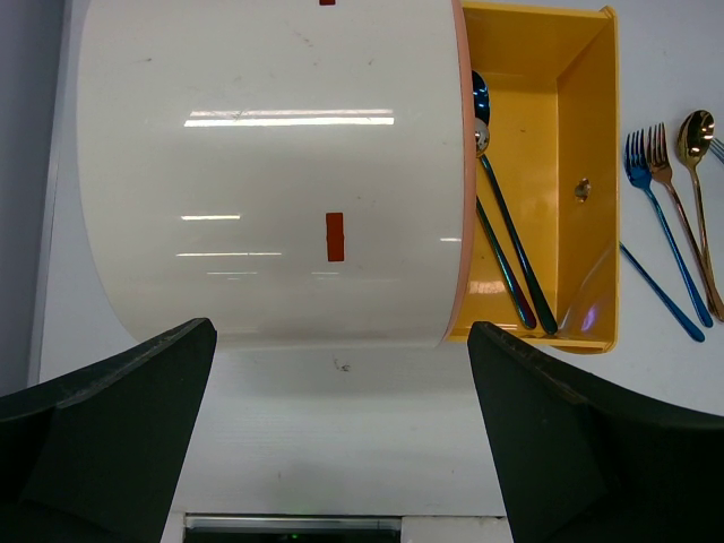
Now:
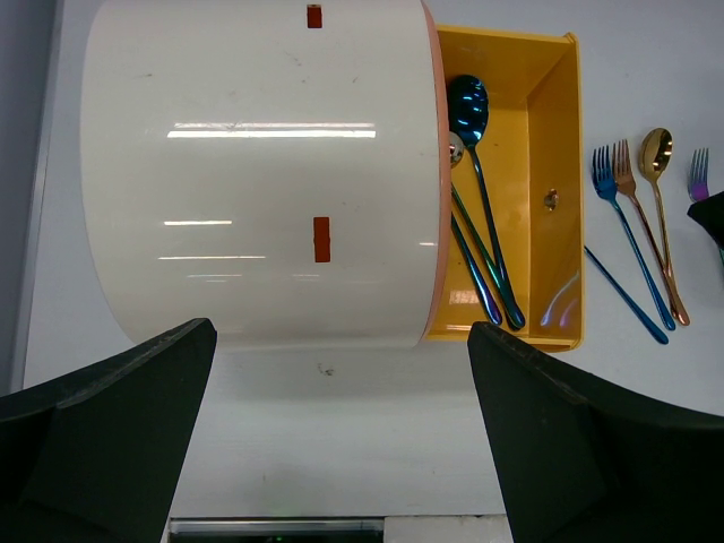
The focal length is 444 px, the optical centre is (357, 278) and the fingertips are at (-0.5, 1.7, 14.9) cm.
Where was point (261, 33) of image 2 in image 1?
[269, 12]
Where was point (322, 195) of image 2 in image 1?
[336, 188]
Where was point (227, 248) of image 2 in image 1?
[235, 244]
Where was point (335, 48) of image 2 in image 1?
[350, 27]
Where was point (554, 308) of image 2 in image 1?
[586, 306]
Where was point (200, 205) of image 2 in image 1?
[205, 199]
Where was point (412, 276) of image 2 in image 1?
[433, 274]
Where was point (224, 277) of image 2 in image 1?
[231, 275]
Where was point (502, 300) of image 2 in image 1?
[532, 298]
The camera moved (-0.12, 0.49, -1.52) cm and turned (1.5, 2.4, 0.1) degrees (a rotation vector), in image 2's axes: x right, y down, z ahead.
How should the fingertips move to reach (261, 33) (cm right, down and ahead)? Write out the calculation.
In image 1: (269, 12)
Lens distortion: small
Without the rotation = (269, 12) rotated by (-1.5, -2.4, -0.1) degrees = (251, 25)
Disparity in x = 251 − 261 = -10 px
Pixels from centre = 251 − 357 = -106 px
Depth = (focal length × move right − pixels from centre × move ahead) ÷ disparity = (444 × (-0.12) − (-106) × (-1.52)) ÷ (-10) = (-53.28 − 161.12) ÷ (-10) = -214.4 ÷ (-10) = 21.4 cm
Right of the camera = (x − centre x) × depth ÷ focal length = (261 − 357) × 21.4 ÷ 444 = -4.6 cm
Down from the camera = (y − centre y) × depth ÷ focal length = (33 − 278) × 21.4 ÷ 444 = -11.8 cm
From the fingertips = (right, down, depth) − fingertips = (-4.6, -11.8, 21.4) − (-0.5, 1.7, 14.9) = (-4.1, -13.5, 6.5) cm
Is that point where the fingertips would close? no
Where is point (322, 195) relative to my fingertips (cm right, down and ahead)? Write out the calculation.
In image 1: (336, 188)
Lens distortion: small
Without the rotation = (336, 188) rotated by (-1.5, -2.4, -0.1) degrees = (317, 200)
Disparity in x = 317 − 322 = -5 px, too small to triangulate
Estimated depth ≈ 20.3 cm
Right of the camera = (x − centre x) × depth ÷ focal length = (322 − 357) × 20.3 ÷ 444 = -1.6 cm
Down from the camera = (y − centre y) × depth ÷ focal length = (195 − 278) × 20.3 ÷ 444 = -3.8 cm
From the fingertips = (right, down, depth) − fingertips = (-1.6, -3.8, 20.3) − (-0.5, 1.7, 14.9) = (-1.1, -5.5, 5.4) cm
Is that point where the fingertips would close? no
